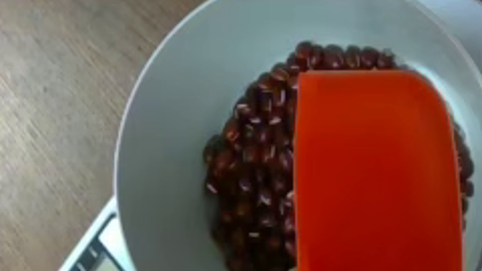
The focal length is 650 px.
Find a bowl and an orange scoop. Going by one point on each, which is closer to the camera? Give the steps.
Bowl: at (324, 7), depth ≈ 20.9 cm
Orange scoop: at (378, 189), depth ≈ 10.9 cm
Depths: 10.9 < 20.9
Answer: orange scoop
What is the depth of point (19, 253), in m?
0.327
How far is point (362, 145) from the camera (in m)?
0.111
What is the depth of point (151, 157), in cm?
21.8
